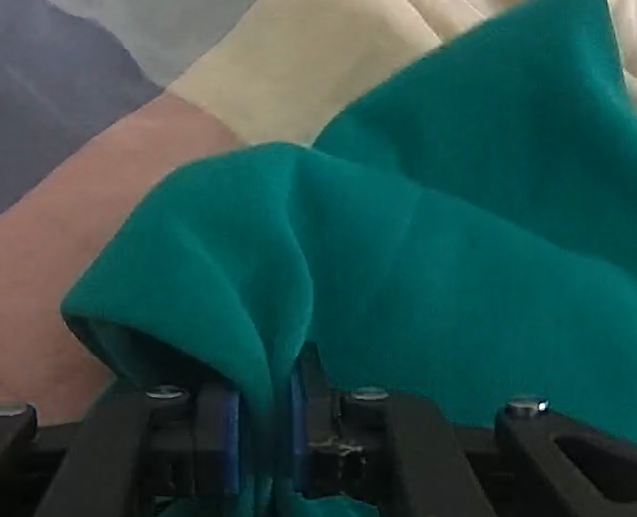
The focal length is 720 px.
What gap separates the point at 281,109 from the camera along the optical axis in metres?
0.30

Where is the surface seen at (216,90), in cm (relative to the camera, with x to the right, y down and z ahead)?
(-4.3, -7.1, 29.7)

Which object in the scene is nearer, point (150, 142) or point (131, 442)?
point (131, 442)

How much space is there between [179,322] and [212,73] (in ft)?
0.61

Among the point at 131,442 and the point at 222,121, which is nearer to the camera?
the point at 131,442

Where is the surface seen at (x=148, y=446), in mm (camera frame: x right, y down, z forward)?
(-24, 28, 100)

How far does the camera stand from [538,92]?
0.24 meters

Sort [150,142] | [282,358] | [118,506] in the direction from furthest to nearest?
1. [150,142]
2. [282,358]
3. [118,506]

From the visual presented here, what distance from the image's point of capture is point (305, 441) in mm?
111

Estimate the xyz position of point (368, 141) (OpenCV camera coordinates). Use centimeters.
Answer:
(1.7, -3.9, 23.9)

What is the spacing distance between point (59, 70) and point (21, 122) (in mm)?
35

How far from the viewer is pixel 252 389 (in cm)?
13.0

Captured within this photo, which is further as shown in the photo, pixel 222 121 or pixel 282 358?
pixel 222 121

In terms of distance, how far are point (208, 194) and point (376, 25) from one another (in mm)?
221

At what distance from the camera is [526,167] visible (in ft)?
0.76

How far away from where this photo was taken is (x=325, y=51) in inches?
12.92

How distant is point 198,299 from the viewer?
0.14m

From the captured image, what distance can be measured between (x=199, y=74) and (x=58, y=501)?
0.810ft

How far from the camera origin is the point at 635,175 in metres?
0.22

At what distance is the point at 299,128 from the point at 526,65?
0.10 m

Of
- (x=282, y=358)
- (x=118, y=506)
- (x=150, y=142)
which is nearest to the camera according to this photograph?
(x=118, y=506)

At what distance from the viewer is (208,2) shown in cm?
31.4
